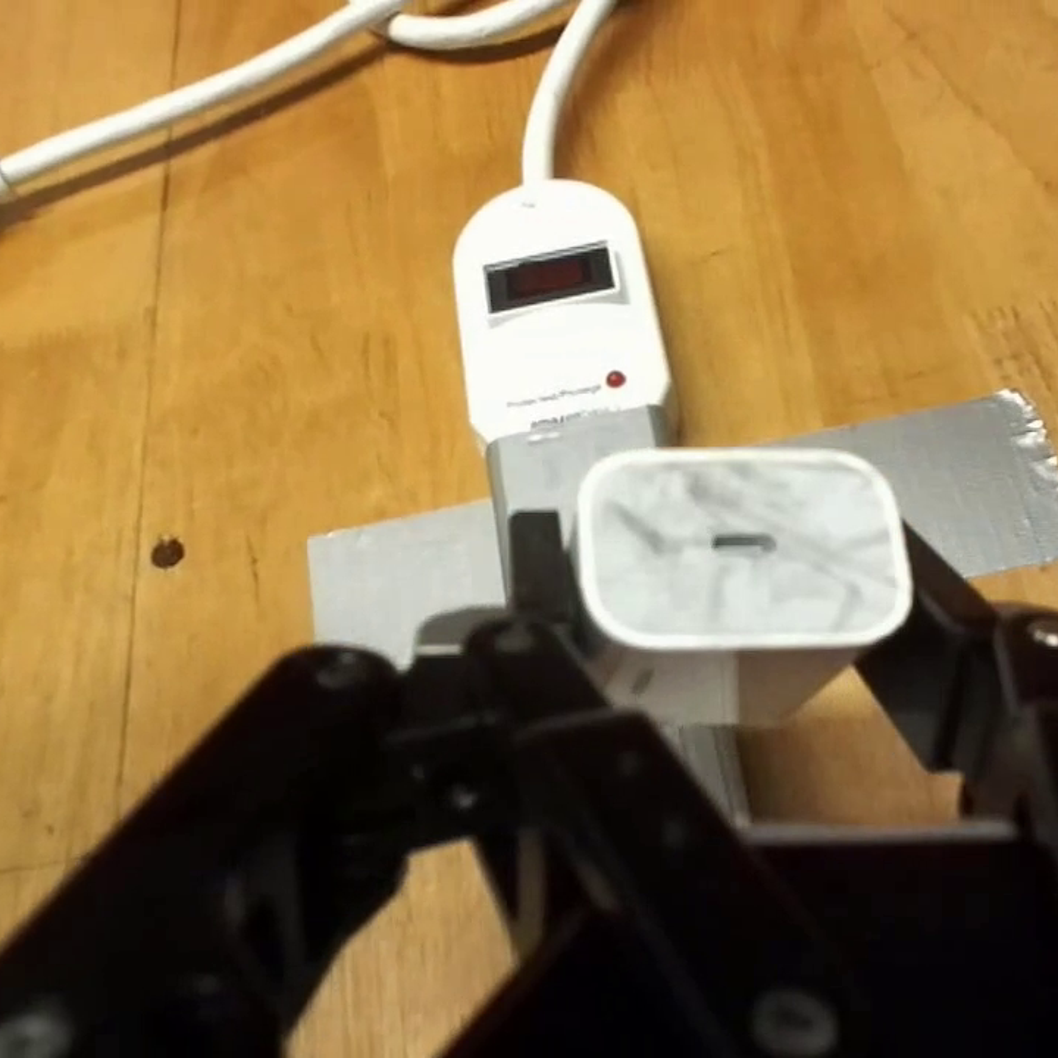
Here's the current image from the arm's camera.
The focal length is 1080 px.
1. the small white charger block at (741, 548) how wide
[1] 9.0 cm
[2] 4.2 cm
2
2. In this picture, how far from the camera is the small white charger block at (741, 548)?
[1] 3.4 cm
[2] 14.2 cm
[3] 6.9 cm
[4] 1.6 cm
2
